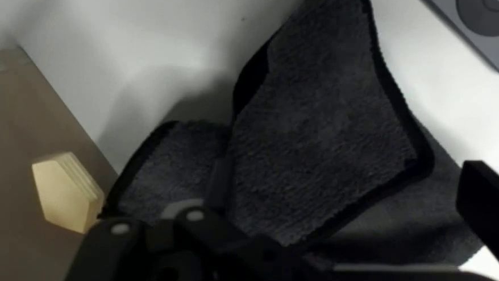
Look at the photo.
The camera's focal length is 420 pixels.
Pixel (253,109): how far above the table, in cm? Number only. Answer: 4.3
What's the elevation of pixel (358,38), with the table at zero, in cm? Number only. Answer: 3.1
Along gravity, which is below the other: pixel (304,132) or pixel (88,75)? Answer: pixel (88,75)
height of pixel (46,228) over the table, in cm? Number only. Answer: 6.7
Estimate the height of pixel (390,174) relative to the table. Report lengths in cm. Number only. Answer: 4.1
